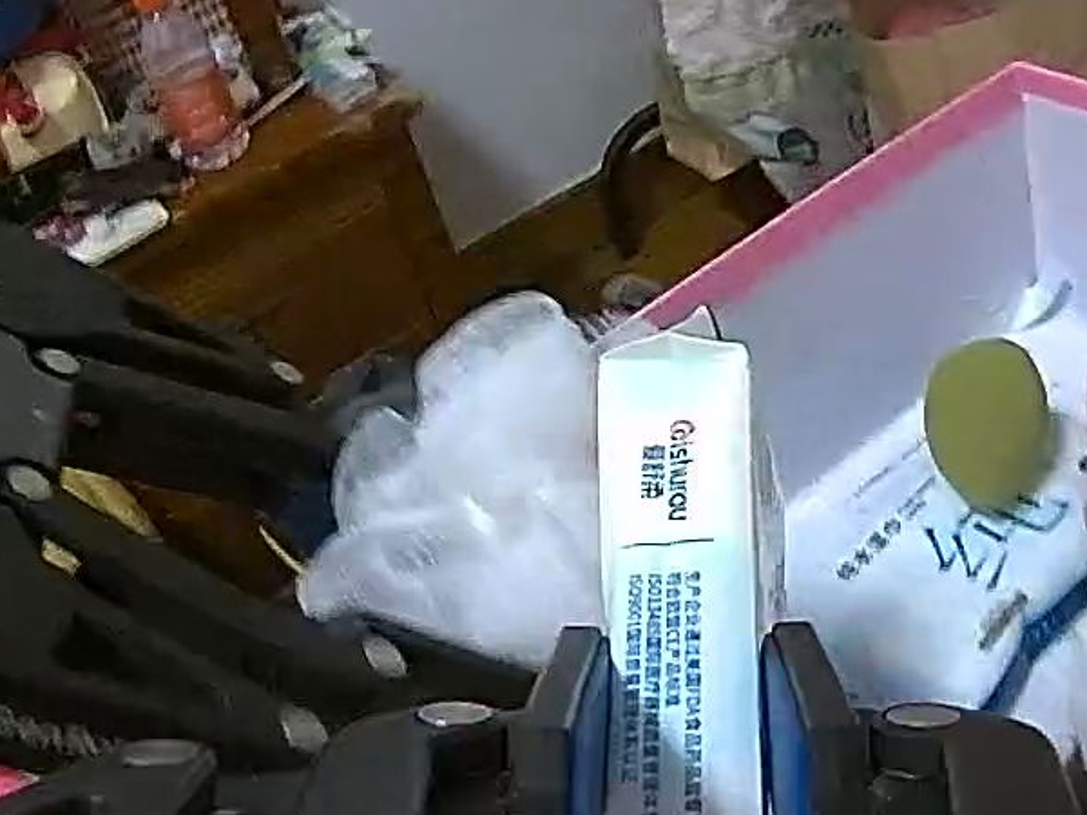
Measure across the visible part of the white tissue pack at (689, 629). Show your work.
Real span ≈ 1.8 cm
Edges: (604, 628), (769, 630)
Span in the image = √((769 − 604)² + (630 − 628)²) = 165 px
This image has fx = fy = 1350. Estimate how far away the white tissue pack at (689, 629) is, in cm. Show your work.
Depth = focal length × real span ÷ span in the image = 1350 × 1.8 ÷ 165 = 14.7 cm
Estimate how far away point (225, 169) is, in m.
1.087
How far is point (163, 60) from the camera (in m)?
1.058
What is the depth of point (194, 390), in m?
0.243
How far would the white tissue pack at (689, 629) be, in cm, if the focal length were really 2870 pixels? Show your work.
Depth = focal length × real span ÷ span in the image = 2870 × 1.8 ÷ 165 = 31.3 cm
